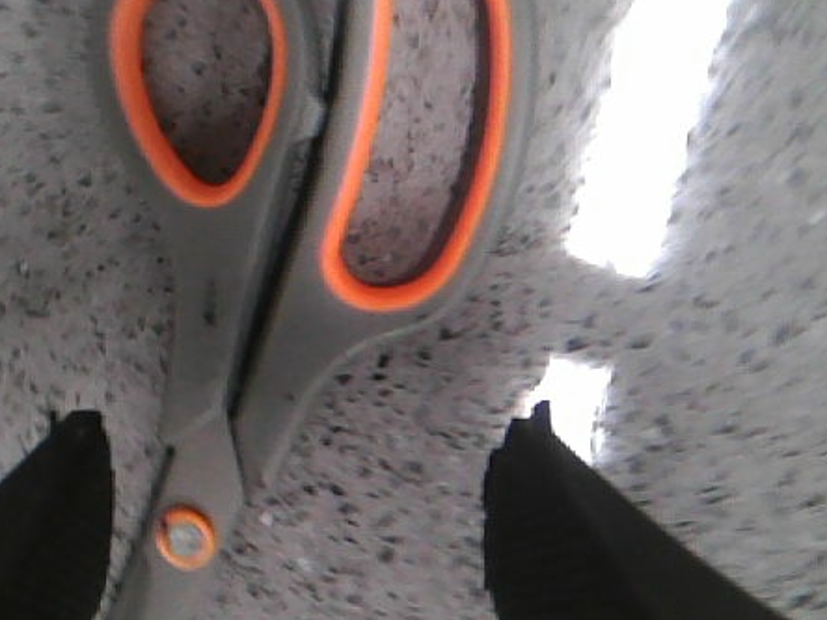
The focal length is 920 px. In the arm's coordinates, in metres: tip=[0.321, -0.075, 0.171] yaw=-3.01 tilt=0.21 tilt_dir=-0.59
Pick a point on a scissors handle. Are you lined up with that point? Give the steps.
Scissors handle: at (326, 313)
Spot straight below the gripper: (340, 346)
Error right in the image: about -0.002 m
Error up in the image: about 0.005 m
Image right, in the arm's axes = (cos(yaw), sin(yaw)) = (cos(-3.01), sin(-3.01)) = (-0.991, -0.131)
Image up, in the arm's axes = (-sin(yaw), cos(yaw)) = (0.131, -0.991)
Move = error right * image right + error up * image up = -0.002 * (-0.991, -0.131) + 0.005 * (0.131, -0.991) = (0.003, -0.005) m
New position = tip + move = (0.321, -0.075) + (0.003, -0.005) = (0.324, -0.080) m
Length of the move = sqrt(0.003^2 + (-0.005)^2) = 0.006 m
Lined up (within 0.02 m)? 0.006 < 0.02, so yes
